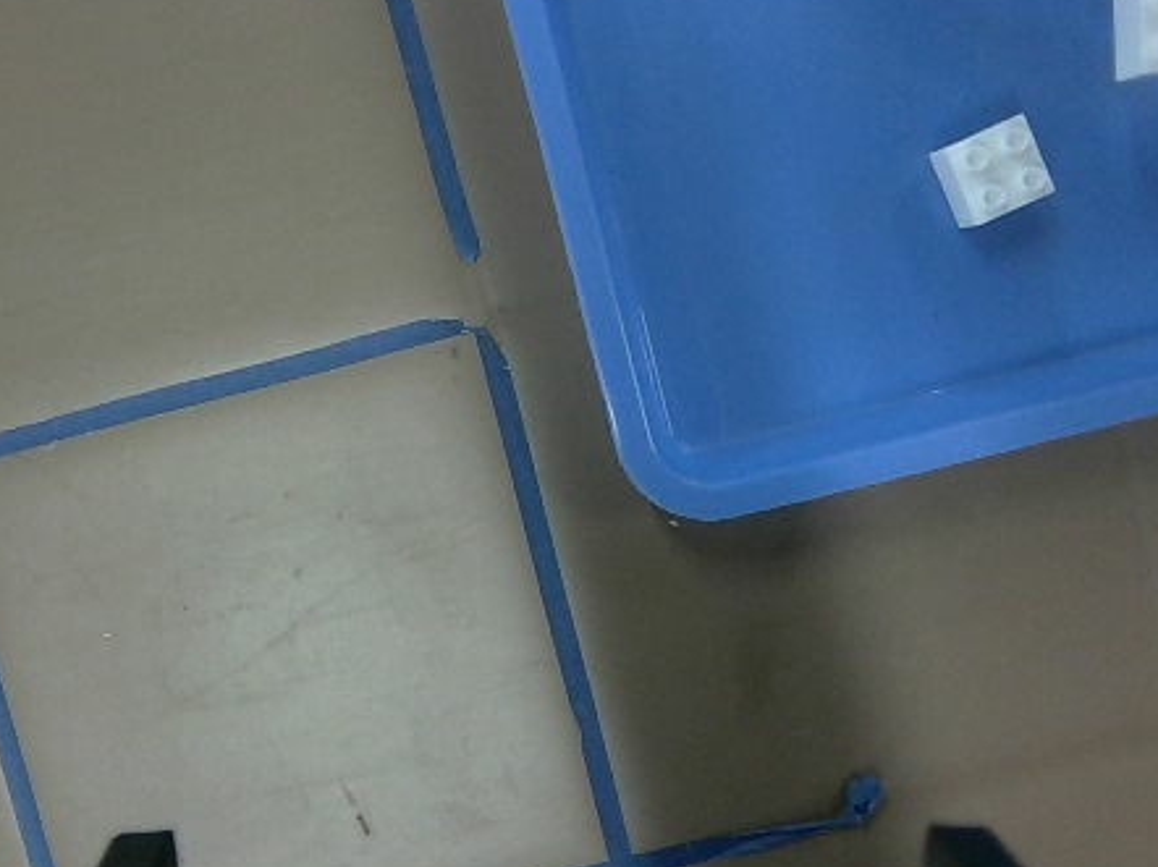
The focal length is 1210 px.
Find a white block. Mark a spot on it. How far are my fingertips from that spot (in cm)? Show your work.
Where the fingertips would meet: pixel (556, 841), depth ≈ 16.0 cm
White block: pixel (994, 176), depth ≈ 46.3 cm
Ahead = object depth − fingertip depth = 46.3 − 16.0 = 30.3 cm
Right of the fingertips ≈ 19.0 cm
Down from the fingertips ≈ -14.5 cm
Total distance = √(ahead² + right² + down²) = √(30.3² + 19.0² + (-14.5)²) = 38.6 cm
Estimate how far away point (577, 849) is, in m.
0.51
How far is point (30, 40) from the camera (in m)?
0.50
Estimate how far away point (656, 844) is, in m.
0.51
